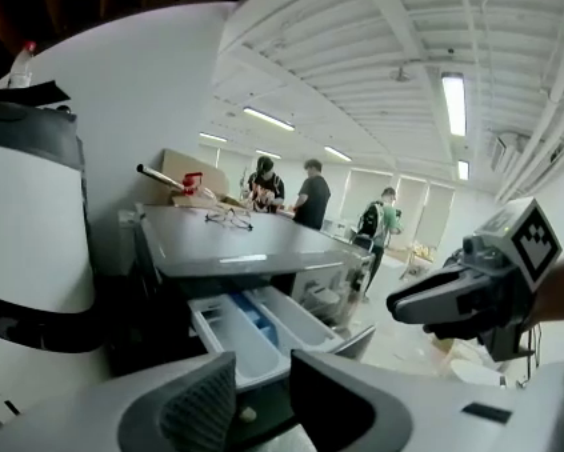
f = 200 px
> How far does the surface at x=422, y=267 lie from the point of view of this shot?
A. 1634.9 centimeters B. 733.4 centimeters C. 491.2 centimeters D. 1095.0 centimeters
C
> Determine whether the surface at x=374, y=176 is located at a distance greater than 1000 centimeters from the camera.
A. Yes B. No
B
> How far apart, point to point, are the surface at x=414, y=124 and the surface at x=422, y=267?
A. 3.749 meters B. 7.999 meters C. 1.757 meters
A
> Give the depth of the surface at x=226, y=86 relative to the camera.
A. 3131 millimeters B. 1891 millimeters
A
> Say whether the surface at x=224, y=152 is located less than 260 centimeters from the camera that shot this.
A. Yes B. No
B
